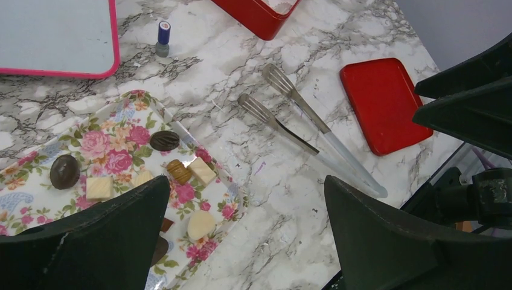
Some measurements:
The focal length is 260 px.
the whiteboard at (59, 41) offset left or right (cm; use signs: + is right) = -20
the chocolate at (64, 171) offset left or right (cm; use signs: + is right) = -19
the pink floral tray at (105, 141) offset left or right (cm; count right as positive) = -17
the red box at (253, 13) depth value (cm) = 41
